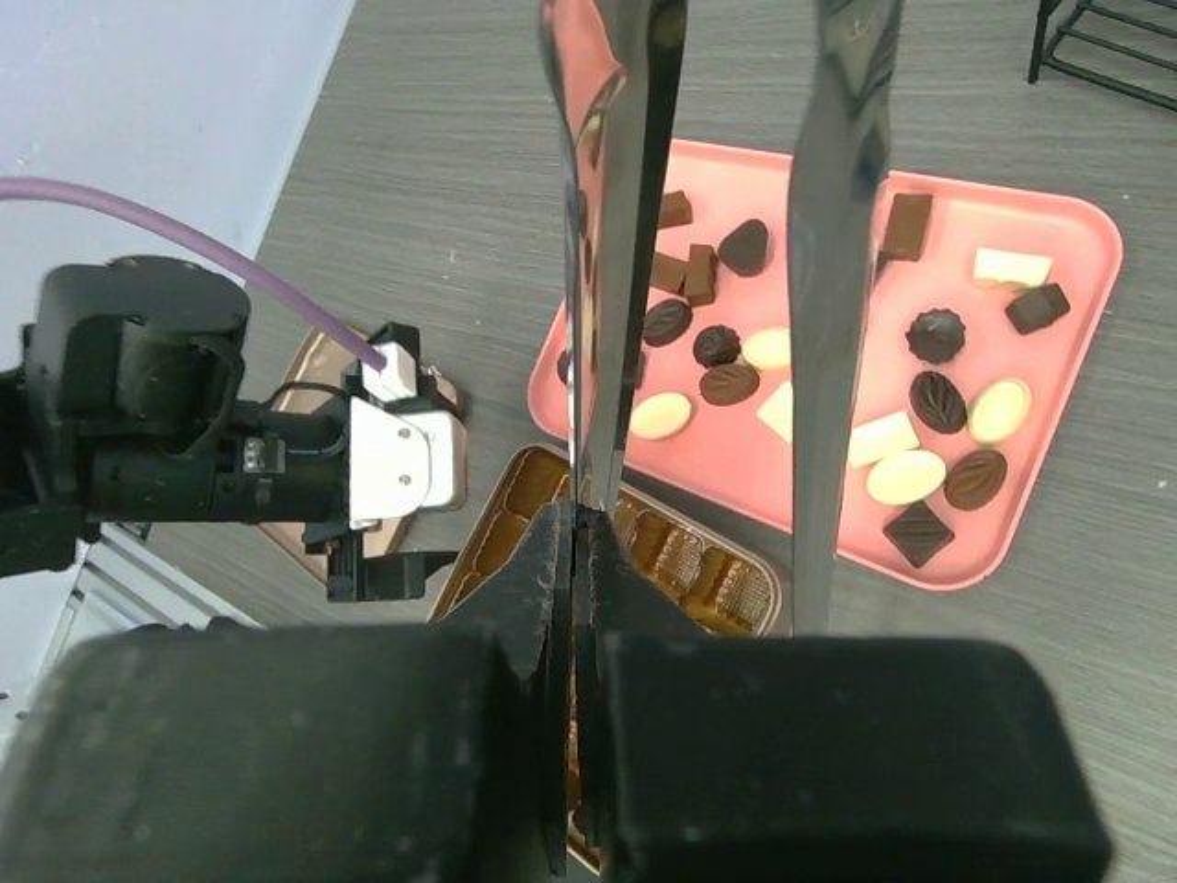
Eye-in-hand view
The chocolate near 938,403 should sit in the middle of the final image. Trimming is not allowed, only adding canvas: which side, left or right? right
If the chocolate near 938,403 were shoved to the left across the picture, would it head toward the middle or the edge? the middle
